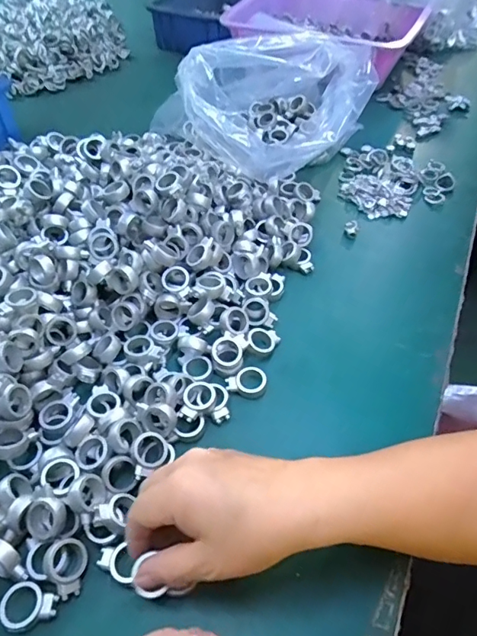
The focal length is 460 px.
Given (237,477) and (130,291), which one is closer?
(237,477)

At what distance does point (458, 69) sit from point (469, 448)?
0.68 m

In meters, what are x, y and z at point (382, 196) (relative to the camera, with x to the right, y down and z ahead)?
(0.171, -0.144, 0.548)

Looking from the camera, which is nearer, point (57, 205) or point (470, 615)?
point (470, 615)

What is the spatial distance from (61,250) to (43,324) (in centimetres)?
7.1

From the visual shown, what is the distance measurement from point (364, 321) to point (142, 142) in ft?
1.11

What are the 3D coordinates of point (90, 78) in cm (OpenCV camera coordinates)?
(-25.5, -41.0, 79.6)

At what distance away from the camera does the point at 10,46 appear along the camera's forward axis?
754mm

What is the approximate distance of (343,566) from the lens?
307 mm

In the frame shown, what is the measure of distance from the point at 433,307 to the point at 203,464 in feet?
0.96

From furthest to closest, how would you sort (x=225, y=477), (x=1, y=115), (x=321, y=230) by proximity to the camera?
(x=1, y=115) > (x=321, y=230) > (x=225, y=477)

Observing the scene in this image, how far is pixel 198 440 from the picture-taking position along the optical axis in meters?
0.36

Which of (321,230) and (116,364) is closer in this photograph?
(116,364)

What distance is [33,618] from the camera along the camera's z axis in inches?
11.21

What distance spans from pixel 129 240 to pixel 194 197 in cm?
7.6

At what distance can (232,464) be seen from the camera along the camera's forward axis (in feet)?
0.90

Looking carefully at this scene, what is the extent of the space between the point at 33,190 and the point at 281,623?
17.02 inches

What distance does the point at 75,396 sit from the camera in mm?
376

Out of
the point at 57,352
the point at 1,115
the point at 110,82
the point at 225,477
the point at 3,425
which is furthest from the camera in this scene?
the point at 110,82

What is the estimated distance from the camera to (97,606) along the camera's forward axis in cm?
29.6

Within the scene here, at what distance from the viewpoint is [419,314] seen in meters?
0.45

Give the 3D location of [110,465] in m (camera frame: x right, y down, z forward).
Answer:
(-0.093, 0.107, 0.337)

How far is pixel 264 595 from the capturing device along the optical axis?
0.30 metres
